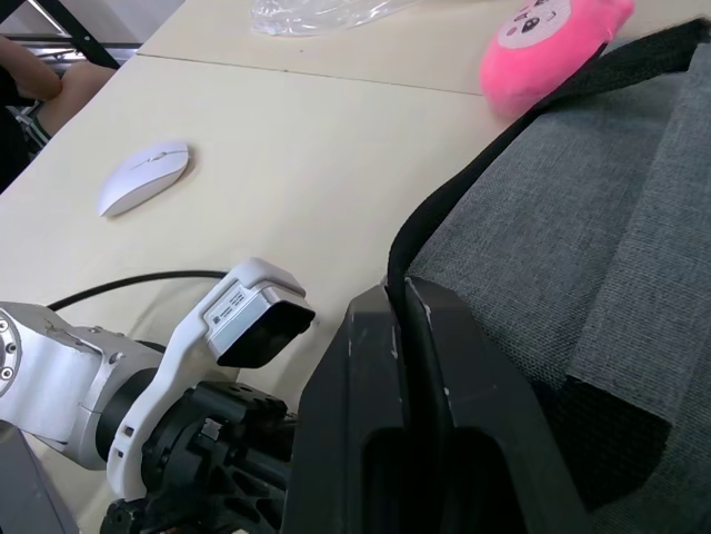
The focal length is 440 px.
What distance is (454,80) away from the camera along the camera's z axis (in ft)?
1.095

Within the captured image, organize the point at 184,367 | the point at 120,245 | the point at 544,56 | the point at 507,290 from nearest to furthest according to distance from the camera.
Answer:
1. the point at 507,290
2. the point at 184,367
3. the point at 544,56
4. the point at 120,245

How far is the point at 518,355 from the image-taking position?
0.292ft

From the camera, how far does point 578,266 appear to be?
10.0 cm

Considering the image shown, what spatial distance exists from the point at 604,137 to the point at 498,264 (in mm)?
59

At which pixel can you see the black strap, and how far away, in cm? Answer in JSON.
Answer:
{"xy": [471, 171], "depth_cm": 13.7}

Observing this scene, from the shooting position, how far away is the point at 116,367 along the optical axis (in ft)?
0.653

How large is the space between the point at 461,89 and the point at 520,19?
0.210ft

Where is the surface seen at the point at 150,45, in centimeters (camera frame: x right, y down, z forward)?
(-29.8, -31.3, 62.5)

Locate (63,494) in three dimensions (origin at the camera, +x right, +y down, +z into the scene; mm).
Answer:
(-188, 147, 278)

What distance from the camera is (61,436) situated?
7.68 inches

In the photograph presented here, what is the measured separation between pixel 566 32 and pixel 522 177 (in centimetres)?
17.8

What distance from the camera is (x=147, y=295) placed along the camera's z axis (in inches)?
13.42

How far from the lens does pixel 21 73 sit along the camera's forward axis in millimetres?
1029

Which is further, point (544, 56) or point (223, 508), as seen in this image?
point (544, 56)

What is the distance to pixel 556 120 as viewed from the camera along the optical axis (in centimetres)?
14.0

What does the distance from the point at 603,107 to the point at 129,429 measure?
21.1cm

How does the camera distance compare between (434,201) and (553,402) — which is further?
(434,201)
